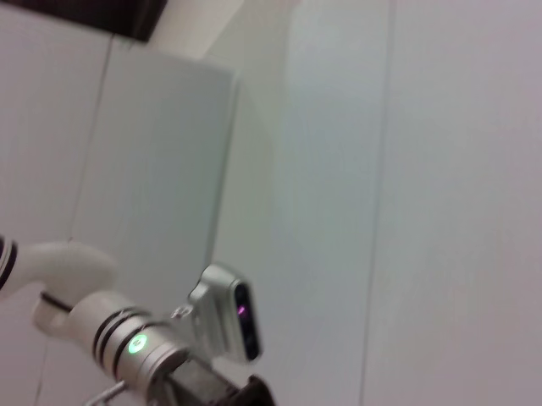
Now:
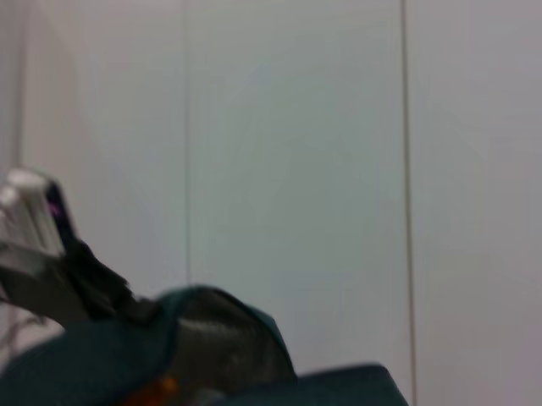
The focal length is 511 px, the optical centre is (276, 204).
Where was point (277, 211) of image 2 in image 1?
[481, 358]
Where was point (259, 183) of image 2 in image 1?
[461, 316]
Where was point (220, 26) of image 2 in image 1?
[431, 132]
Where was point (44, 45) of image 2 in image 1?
[255, 133]
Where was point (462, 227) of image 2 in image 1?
out of view
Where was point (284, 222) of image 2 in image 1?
[491, 375]
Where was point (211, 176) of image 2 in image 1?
[401, 293]
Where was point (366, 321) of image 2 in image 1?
out of view
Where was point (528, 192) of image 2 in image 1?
out of view
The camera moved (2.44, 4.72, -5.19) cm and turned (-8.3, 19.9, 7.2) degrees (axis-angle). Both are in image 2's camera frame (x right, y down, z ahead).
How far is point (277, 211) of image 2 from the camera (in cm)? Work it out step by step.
Match in image 1: (481, 358)
Lens distortion: small
Without the rotation = (481, 358) rotated by (8.3, -19.9, -7.2) degrees = (302, 258)
Parallax in y = 258 - 211 = 47 px
Pixels from centre = 258 - 204 = 54 px
Depth = (focal length * move down - pixels from centre * move ahead) / parallax = (511 * 4.72 - 54 * (-5.19)) / 47 = (2411.92 - (-280.26)) / 47 = 2692.18 / 47 = 57.3 cm
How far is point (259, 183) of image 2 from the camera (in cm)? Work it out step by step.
Match in image 1: (461, 316)
Lens distortion: small
Without the rotation = (461, 316) rotated by (8.3, -19.9, -7.2) degrees = (282, 224)
Parallax in y = 224 - 183 = 41 px
Pixels from centre = 224 - 204 = 20 px
Depth = (focal length * move down - pixels from centre * move ahead) / parallax = (511 * 4.72 - 20 * (-5.19)) / 41 = (2411.92 - (-103.8)) / 41 = 2515.72 / 41 = 61.4 cm
